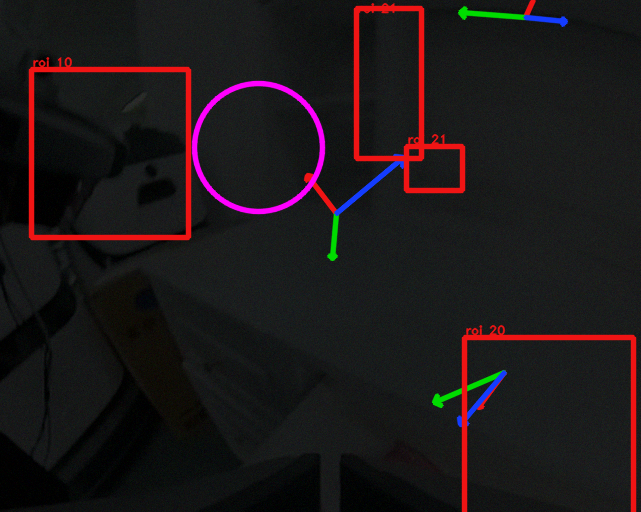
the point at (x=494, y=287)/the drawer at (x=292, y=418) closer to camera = drawer at (x=292, y=418)
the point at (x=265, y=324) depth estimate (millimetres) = 280
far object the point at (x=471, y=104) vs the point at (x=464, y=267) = point at (x=471, y=104)
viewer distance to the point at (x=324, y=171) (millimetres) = 812
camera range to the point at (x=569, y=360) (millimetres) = 202
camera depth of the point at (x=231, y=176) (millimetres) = 1177
